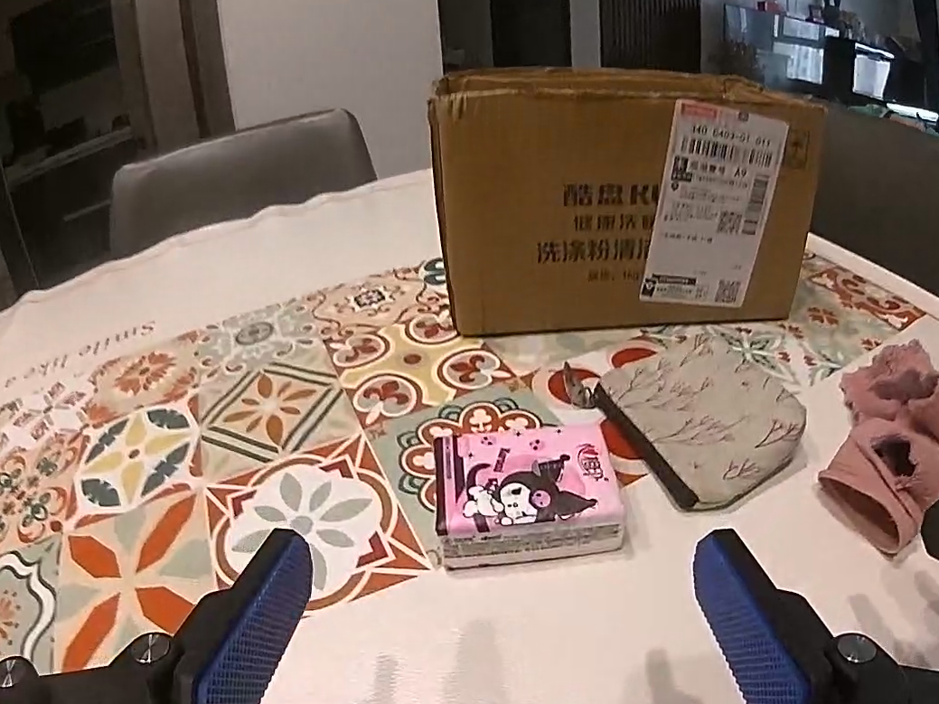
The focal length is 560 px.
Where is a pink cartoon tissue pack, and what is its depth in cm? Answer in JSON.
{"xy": [521, 496], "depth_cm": 20.5}
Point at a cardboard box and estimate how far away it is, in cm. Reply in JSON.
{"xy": [556, 170], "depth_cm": 28.2}
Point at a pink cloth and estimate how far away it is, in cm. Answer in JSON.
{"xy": [913, 451], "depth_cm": 18.6}
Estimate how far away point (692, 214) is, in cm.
30.1
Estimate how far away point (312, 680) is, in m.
0.171
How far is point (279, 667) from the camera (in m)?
0.175
